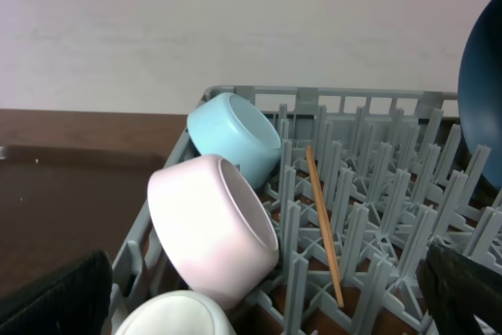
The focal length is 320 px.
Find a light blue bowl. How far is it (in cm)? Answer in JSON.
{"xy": [236, 132], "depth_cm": 32.0}
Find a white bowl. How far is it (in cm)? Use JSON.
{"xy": [211, 224], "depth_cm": 19.6}
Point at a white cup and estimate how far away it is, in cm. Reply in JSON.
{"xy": [172, 317], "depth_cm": 15.8}
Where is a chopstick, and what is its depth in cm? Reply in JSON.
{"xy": [324, 229], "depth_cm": 31.7}
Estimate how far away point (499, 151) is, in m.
0.332
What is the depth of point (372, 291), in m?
0.220
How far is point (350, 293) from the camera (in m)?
0.273
